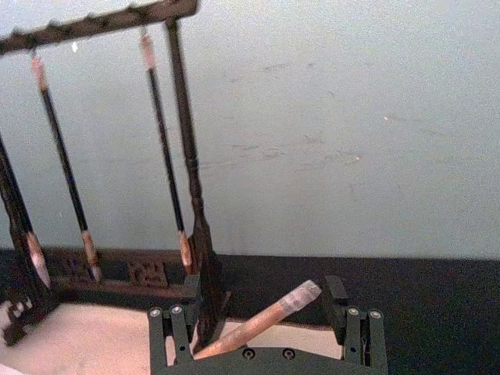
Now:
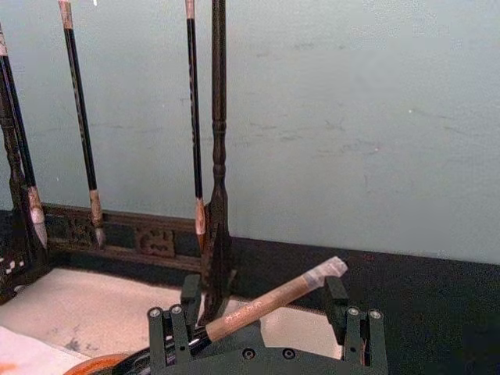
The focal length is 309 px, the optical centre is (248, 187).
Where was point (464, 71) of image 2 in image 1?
[433, 74]
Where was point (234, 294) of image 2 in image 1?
[230, 316]
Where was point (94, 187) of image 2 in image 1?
[85, 228]
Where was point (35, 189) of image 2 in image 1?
[33, 234]
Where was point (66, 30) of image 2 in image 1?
[42, 92]
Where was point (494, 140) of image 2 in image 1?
[473, 137]
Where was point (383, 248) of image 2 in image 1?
[378, 253]
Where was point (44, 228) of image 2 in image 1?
[45, 270]
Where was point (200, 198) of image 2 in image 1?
[182, 230]
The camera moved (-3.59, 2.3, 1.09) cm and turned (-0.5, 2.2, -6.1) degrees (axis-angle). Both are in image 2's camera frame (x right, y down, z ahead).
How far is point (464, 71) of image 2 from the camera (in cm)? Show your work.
In image 1: (433, 74)
Lens distortion: small
With the camera's turn undone = (433, 74) rotated by (0.5, -2.2, 6.1) degrees = (429, 93)
Shift in x = 429 − 464 = -35 px
Pixels from centre = 429 − 248 = 181 px
Depth = (focal length × move right − pixels from centre × move ahead) ÷ shift = (309 × (-3.59) − 181 × 1.09) ÷ (-35) = (-1109.31 − 197.29) ÷ (-35) = -1306.6 ÷ (-35) = 37.3 cm
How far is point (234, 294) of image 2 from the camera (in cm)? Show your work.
In image 1: (230, 316)
Lens distortion: small
With the camera's turn undone = (230, 316) rotated by (0.5, -2.2, 6.1) degrees = (205, 310)
Shift in x = 205 − 234 = -29 px
Pixels from centre = 205 − 248 = -43 px
Depth = (focal length × move right − pixels from centre × move ahead) ÷ shift = (309 × (-3.59) − (-43) × 1.09) ÷ (-29) = (-1109.31 − (-46.87)) ÷ (-29) = -1062.44 ÷ (-29) = 36.6 cm
